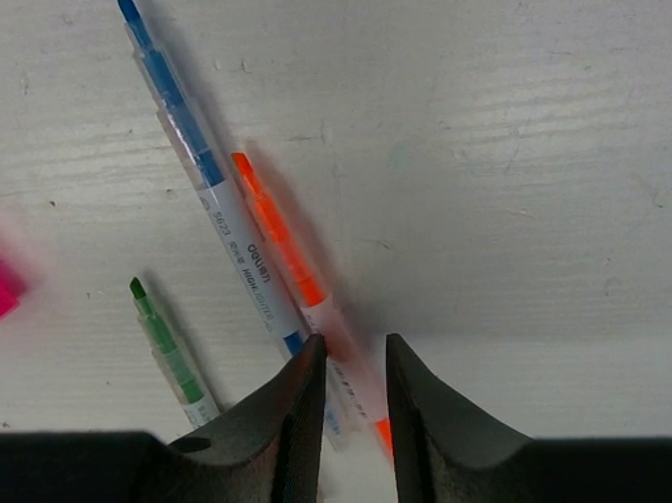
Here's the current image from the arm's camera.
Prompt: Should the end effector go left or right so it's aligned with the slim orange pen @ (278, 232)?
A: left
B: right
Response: A: left

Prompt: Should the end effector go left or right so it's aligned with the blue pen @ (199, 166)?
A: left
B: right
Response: A: left

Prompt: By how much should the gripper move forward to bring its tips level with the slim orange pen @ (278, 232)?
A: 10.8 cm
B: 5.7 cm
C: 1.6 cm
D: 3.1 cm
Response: C: 1.6 cm

